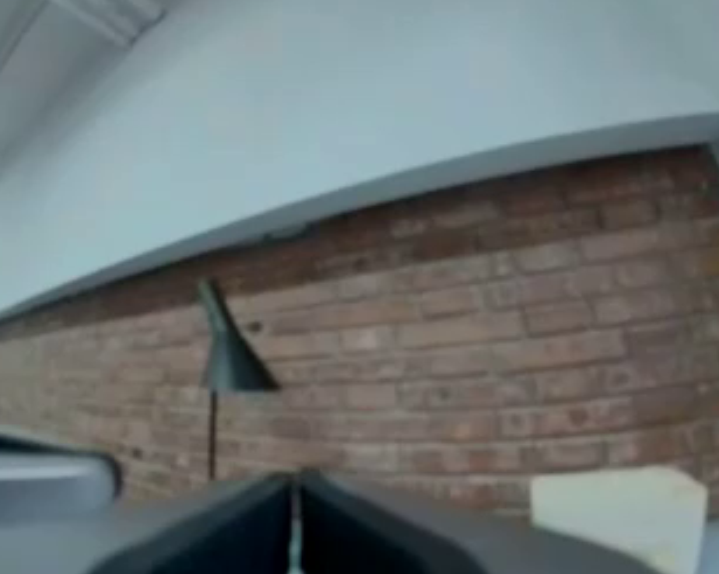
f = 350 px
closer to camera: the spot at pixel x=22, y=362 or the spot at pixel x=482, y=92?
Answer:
The spot at pixel x=482, y=92
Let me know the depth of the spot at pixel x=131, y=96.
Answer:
1179 millimetres
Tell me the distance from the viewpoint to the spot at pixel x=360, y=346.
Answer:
715 millimetres
